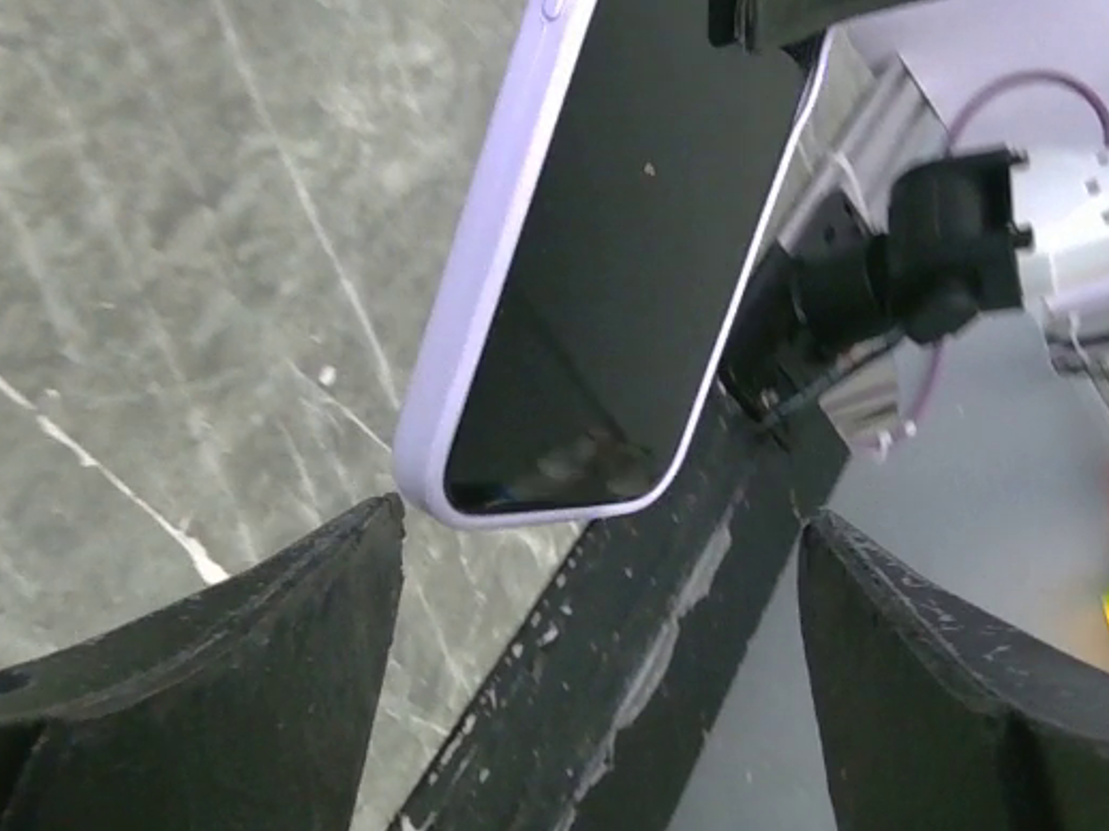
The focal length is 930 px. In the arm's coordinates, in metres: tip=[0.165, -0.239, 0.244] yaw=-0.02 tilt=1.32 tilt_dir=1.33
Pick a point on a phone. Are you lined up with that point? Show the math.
Phone: at (643, 123)
Where the gripper would land if lowered straight down: (184, 636)
Gap right in the picture ≈ -0.007 m (measured parallel to the ground, though from here the point appears right of the landing spot)
Gap up in the picture ≈ 0.063 m
Picture right, in the arm's axes = (cos(yaw), sin(yaw)) = (cos(-0.02), sin(-0.02)) = (1.000, -0.020)
Picture up, in the arm's axes = (-sin(yaw), cos(yaw)) = (0.020, 1.000)
Move = gap right × picture right + gap up × picture up = -0.007 × (1.000, -0.020) + 0.063 × (0.020, 1.000) = (-0.006, 0.063) m
New position = tip + move = (0.165, -0.239) + (-0.006, 0.063) = (0.159, -0.176) m
Distance to move = √((-0.006)² + 0.063²) = 0.063 m
Lined up (within 0.02 m)? 0.063 ≥ 0.02, so no
